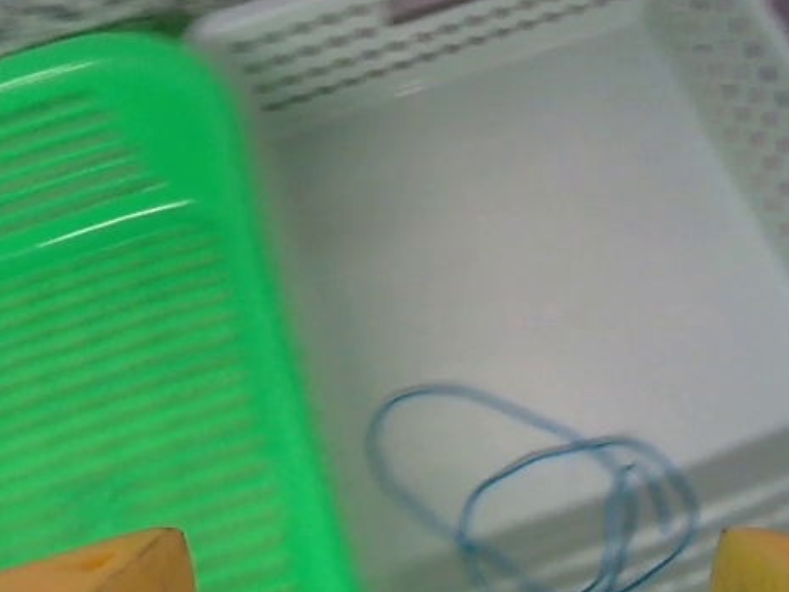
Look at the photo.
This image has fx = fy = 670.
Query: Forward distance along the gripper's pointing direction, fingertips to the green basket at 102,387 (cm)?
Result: ~22.1 cm
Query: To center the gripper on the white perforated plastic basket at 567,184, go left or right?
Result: Right
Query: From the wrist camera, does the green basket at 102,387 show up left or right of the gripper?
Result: Left
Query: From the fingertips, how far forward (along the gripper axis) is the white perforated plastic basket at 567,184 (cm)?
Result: ~28.7 cm
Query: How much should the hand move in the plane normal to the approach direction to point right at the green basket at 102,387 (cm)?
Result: 17.7 cm left; 11.2 cm down
